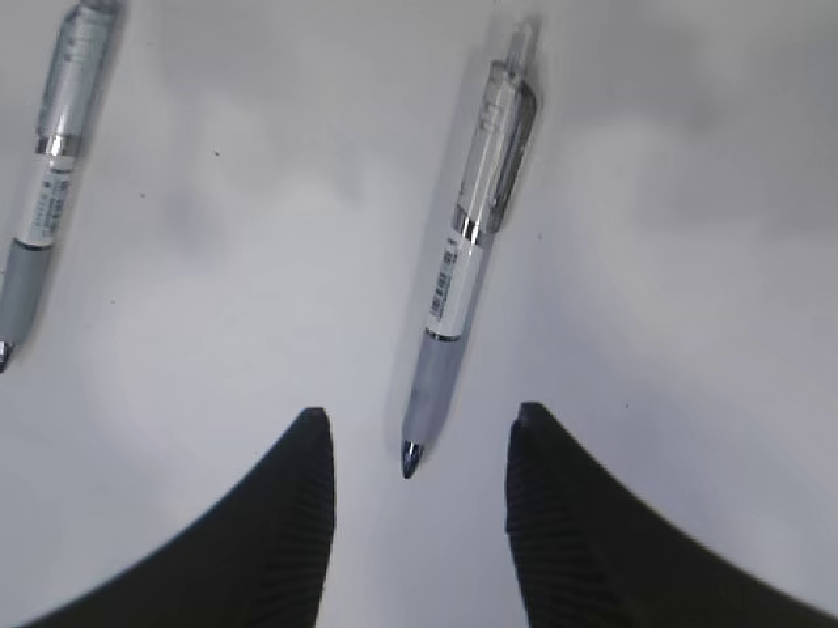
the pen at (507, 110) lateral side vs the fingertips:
Right
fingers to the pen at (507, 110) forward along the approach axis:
0.087 m
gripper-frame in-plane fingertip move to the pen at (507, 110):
0.028 m to the right, 0.044 m up
